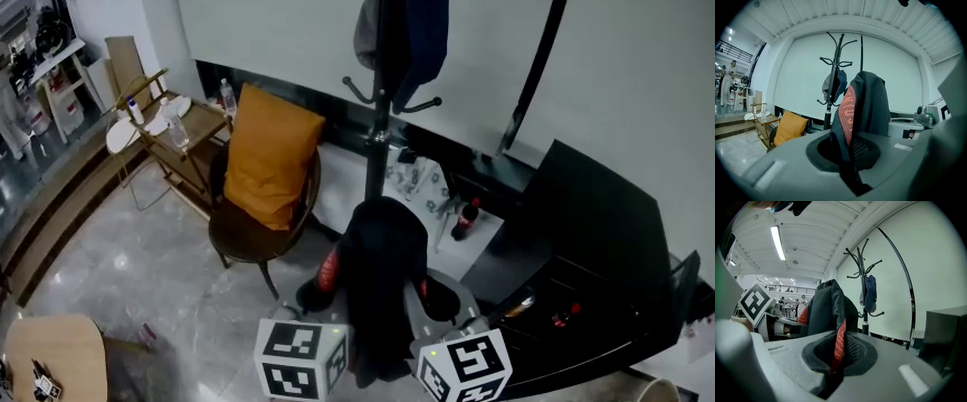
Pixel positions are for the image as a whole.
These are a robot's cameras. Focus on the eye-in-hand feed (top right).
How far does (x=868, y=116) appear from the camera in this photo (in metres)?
0.102

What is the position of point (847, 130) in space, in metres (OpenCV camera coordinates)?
(0.008, 0.040, 0.072)

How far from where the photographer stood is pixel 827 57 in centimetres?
87.4

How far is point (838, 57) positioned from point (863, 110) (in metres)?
0.512

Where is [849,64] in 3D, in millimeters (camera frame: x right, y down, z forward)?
(67, -279, 431)

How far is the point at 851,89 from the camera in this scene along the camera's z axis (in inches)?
3.95

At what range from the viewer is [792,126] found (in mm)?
559

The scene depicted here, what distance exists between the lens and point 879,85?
10.8cm

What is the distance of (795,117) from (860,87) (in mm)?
859

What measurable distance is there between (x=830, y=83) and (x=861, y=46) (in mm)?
1047

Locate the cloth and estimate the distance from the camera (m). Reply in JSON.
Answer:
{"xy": [862, 114], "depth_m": 0.102}

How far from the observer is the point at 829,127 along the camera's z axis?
45.9cm

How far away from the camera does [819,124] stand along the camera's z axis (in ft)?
4.661

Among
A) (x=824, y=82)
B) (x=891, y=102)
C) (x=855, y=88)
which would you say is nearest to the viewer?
(x=855, y=88)

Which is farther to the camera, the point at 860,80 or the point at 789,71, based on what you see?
the point at 789,71

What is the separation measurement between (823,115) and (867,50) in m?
1.364

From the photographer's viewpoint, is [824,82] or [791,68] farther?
[791,68]

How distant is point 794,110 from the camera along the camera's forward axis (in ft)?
2.819
